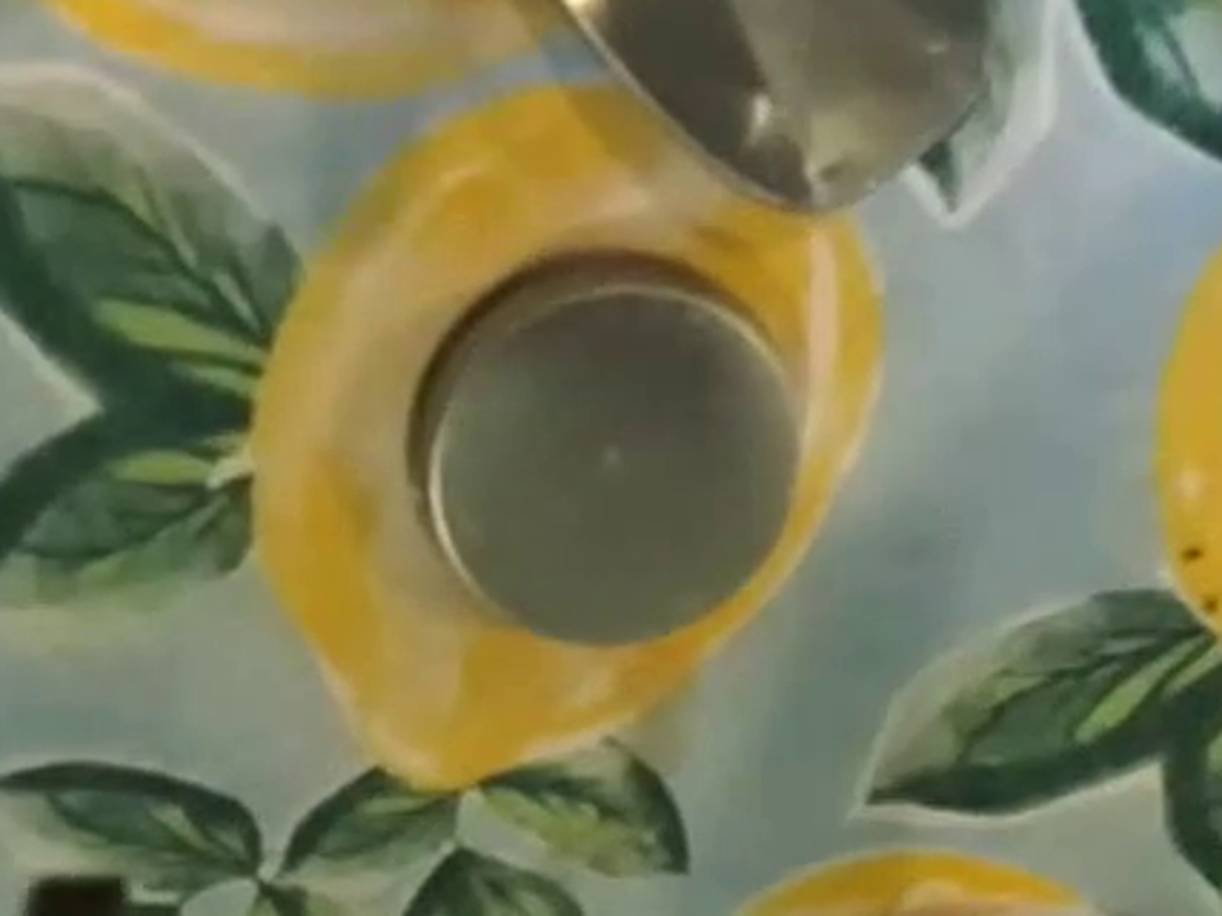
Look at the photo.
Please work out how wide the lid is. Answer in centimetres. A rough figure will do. 4
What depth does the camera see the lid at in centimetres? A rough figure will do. 23
